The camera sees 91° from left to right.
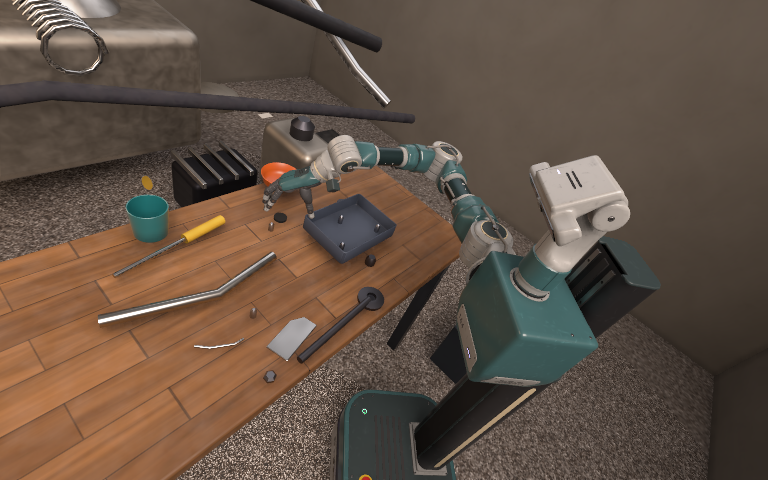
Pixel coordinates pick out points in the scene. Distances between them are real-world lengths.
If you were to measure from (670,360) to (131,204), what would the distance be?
300.7 cm

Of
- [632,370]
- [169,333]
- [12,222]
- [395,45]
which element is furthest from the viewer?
[395,45]

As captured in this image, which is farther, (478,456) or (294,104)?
(294,104)

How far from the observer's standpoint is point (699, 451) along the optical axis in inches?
77.85

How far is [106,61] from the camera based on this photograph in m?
1.462

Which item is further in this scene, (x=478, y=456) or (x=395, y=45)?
(x=395, y=45)

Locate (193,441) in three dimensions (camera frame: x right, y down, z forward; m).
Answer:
(-0.349, 0.369, 0.690)

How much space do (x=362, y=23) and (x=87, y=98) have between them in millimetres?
2476

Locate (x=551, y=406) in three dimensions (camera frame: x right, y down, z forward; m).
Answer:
(0.841, 0.836, 1.893)

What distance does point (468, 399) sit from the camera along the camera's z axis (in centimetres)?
102.5

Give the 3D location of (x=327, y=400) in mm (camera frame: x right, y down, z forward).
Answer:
(-236, 669, 1572)

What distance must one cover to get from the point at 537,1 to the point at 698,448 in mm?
2686

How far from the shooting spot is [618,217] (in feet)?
1.786

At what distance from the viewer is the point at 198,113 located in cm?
189.3

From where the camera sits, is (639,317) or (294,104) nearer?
(294,104)

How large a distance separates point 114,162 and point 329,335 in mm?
2001

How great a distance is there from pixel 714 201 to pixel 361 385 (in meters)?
2.189

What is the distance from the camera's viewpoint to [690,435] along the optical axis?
2035 millimetres

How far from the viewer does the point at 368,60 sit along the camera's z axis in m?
3.279

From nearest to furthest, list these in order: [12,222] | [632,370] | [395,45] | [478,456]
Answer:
[478,456] < [12,222] < [632,370] < [395,45]

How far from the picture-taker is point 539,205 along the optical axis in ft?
1.900

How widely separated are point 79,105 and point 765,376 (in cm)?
356.7

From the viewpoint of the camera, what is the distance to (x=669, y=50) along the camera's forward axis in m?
2.015
